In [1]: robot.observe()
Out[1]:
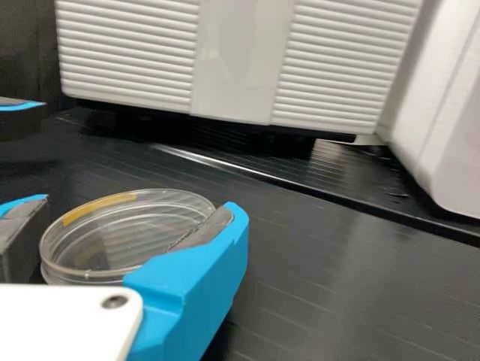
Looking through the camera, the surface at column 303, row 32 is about 11.3 in away.
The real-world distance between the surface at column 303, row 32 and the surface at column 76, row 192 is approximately 9.0 in.
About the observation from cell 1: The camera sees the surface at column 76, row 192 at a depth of 9.6 in.
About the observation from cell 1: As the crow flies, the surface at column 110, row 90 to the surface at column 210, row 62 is 3.8 in.
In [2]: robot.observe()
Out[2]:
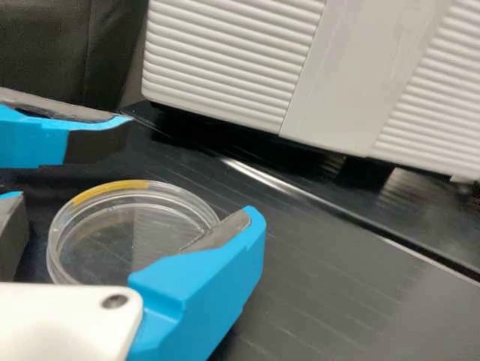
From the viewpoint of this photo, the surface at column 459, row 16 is 8.7 in away.
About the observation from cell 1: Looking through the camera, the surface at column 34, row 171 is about 10.2 in away.
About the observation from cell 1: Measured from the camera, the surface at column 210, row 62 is 11.6 in away.
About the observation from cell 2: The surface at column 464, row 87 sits 9.7 in from the camera.
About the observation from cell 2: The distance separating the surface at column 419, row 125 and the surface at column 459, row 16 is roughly 3.1 in.
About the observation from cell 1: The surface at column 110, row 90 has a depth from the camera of 12.0 in.
